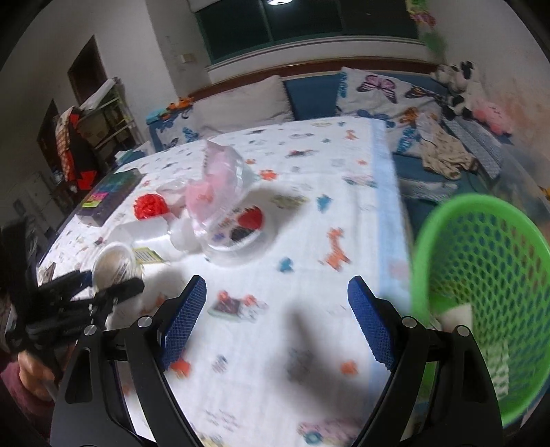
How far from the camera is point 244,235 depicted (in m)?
0.23

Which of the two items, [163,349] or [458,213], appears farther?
[458,213]

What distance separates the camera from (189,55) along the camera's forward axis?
136.4 centimetres

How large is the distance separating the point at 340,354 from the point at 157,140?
1859 mm

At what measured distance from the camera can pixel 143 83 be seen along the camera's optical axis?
1.27 metres

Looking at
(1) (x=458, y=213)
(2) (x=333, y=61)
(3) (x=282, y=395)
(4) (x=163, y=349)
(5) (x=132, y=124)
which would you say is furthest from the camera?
(5) (x=132, y=124)

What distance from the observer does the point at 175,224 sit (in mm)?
234

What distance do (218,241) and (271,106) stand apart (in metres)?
1.04

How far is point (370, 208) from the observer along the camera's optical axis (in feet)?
0.76

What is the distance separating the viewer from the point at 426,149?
721 millimetres

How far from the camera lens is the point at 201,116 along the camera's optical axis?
1.15 metres

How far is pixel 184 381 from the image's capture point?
13.5 cm

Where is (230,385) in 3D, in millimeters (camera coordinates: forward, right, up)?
(131, -37, -132)

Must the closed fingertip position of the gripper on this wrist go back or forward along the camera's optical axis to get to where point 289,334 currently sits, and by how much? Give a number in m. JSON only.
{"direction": "forward", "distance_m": 0.027}

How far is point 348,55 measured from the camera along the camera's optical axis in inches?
50.73

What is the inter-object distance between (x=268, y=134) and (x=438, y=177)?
683mm

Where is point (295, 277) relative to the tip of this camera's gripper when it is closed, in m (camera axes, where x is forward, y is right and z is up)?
(0.065, 0.017, -0.016)

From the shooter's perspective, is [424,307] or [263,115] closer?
[424,307]

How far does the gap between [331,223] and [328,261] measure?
0.05 m

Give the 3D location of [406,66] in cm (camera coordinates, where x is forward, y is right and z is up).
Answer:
(92.7, 87.3, 104.1)

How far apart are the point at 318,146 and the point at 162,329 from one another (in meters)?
0.38

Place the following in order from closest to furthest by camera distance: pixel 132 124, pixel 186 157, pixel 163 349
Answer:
pixel 163 349, pixel 186 157, pixel 132 124

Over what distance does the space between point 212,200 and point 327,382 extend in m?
0.21

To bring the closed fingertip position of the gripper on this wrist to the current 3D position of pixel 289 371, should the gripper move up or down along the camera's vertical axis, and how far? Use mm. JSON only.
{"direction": "down", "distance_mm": 77}

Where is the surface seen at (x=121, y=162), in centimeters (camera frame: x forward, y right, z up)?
(136.3, -128.9, 49.7)

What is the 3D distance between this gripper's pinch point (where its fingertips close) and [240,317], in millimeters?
77

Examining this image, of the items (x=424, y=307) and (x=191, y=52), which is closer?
(x=424, y=307)
